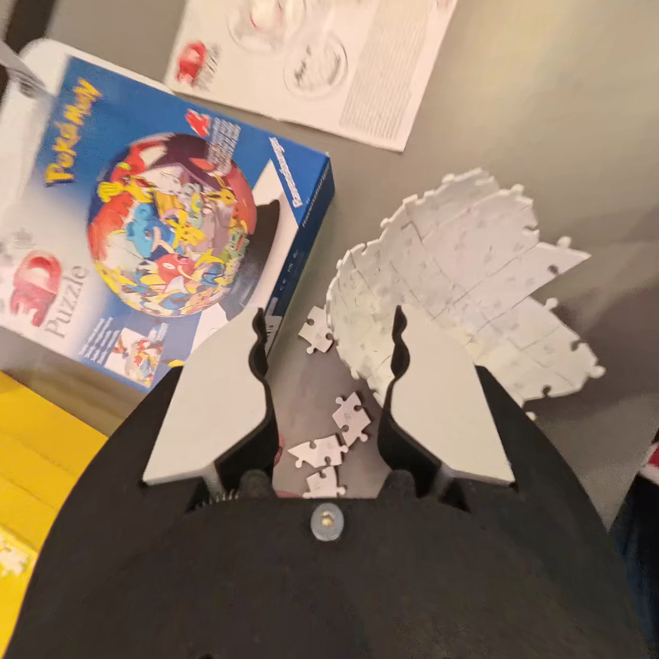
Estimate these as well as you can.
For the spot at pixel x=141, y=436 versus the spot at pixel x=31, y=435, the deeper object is the spot at pixel x=31, y=435.
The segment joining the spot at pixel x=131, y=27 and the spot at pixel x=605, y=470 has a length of 517 millimetres.
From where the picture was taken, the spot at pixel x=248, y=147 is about 176 millimetres away.
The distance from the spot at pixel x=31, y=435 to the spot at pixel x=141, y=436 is 237 millimetres.
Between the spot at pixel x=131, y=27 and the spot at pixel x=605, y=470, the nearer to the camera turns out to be the spot at pixel x=605, y=470.
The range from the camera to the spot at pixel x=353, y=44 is 214 millimetres.
